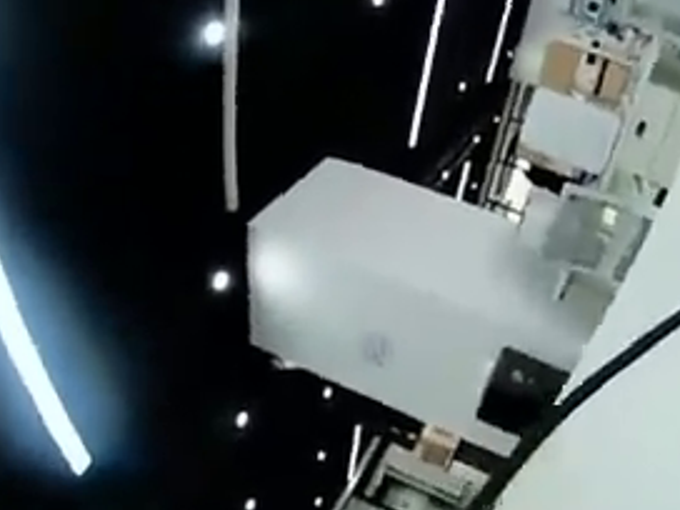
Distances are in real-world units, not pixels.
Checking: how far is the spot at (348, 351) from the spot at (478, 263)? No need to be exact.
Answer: In the real scene, the spot at (348, 351) and the spot at (478, 263) are separated by 0.9 meters, point to point.
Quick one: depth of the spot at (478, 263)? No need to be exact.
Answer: The range from the camera to the spot at (478, 263) is 2.8 meters.
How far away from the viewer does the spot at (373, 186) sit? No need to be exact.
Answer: The spot at (373, 186) lies at roughly 3.4 meters from the camera.
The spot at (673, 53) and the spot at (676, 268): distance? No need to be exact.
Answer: The distance of the spot at (673, 53) from the spot at (676, 268) is about 1.8 meters.
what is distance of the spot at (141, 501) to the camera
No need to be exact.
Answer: From the lens, the spot at (141, 501) is about 3.3 meters away.
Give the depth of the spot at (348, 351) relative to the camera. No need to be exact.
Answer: The spot at (348, 351) has a depth from the camera of 3.1 meters.
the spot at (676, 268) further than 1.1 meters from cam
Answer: no
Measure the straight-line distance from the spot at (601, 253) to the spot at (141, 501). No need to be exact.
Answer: From the spot at (601, 253) to the spot at (141, 501) it is 3.3 meters.
